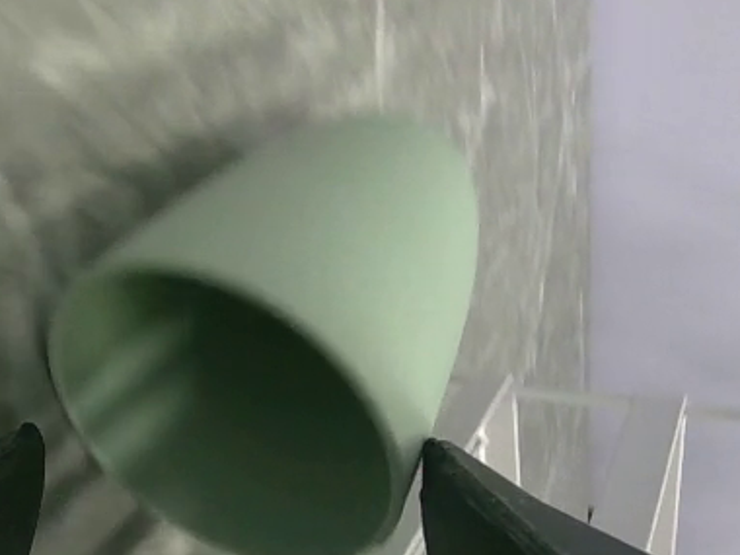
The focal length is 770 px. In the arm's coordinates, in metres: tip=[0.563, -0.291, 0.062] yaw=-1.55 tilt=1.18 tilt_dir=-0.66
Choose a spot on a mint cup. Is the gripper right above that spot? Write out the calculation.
Mint cup: pixel (252, 357)
Spot straight below the gripper: (92, 431)
Gap right in the picture ~ 0.044 m
Gap up in the picture ~ 0.014 m
Picture right, in the arm's axes = (cos(yaw), sin(yaw)) = (cos(-1.55), sin(-1.55)) = (0.021, -1.000)
Picture up, in the arm's axes = (-sin(yaw), cos(yaw)) = (1.000, 0.021)
Move = gap right * picture right + gap up * picture up = 0.044 * (0.021, -1.000) + 0.014 * (1.000, 0.021) = (0.015, -0.044) m
Goal = tip + move = (0.563, -0.291) + (0.015, -0.044) = (0.578, -0.335) m
Length of the move = sqrt(0.015**2 + (-0.044)**2) = 0.046 m
Lined up (within 0.02 m)? 0.046 >= 0.02, so no
